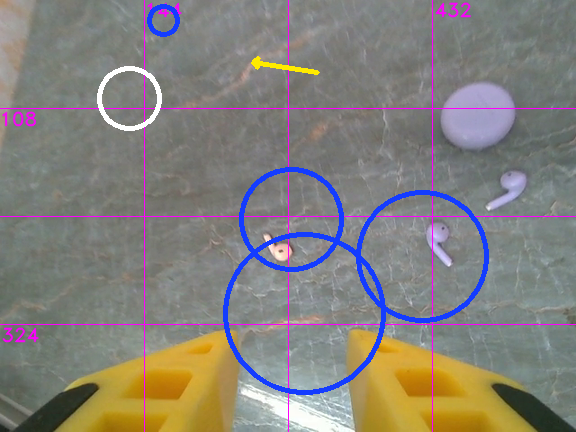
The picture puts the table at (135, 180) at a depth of 41.9cm.
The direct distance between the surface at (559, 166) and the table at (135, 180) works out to 41.3cm.
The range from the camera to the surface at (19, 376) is 45.2cm.
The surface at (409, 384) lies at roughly 7.1cm from the camera.
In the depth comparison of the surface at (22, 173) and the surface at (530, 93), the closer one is the surface at (530, 93).
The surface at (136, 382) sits 6.6cm from the camera.
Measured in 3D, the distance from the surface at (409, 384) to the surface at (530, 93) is 27.3cm.
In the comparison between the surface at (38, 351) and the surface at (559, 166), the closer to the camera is the surface at (559, 166).
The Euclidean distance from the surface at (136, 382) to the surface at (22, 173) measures 59.7cm.
